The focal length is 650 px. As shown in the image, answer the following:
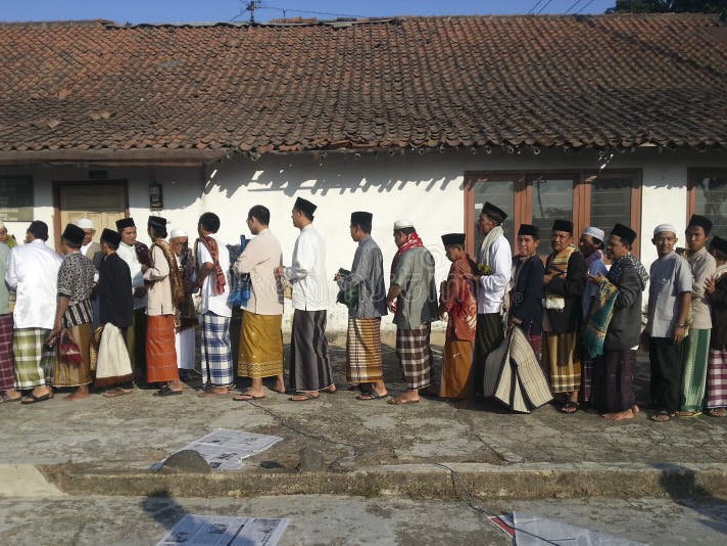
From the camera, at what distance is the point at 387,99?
10427mm

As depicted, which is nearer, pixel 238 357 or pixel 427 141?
pixel 238 357

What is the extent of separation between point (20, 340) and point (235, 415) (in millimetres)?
2187

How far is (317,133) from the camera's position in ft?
28.9

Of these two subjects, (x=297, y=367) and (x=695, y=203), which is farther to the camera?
(x=695, y=203)

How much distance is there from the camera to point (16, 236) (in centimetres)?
934

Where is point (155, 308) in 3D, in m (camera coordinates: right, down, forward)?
(-1.96, 0.33, 6.18)

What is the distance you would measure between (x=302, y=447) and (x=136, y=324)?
277 cm

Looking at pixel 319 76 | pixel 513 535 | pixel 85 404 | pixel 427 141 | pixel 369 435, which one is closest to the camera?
pixel 513 535

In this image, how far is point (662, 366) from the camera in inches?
215

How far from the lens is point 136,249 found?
6.64m

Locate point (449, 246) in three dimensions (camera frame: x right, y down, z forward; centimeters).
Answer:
(77, -23, 583)

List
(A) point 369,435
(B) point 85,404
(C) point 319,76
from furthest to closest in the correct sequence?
(C) point 319,76 > (B) point 85,404 > (A) point 369,435

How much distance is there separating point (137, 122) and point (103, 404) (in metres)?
4.95

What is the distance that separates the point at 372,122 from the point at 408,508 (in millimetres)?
6351

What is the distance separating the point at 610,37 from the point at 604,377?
10.1 metres

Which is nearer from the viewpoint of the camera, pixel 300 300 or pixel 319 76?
pixel 300 300

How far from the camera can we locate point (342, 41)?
13.4 m

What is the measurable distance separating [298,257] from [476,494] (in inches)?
108

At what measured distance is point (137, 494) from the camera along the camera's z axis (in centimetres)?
426

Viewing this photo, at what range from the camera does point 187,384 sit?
22.2 ft

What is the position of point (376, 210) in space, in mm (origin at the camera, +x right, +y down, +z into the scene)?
(178, -878, 9124)

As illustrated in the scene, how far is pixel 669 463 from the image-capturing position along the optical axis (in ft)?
14.4
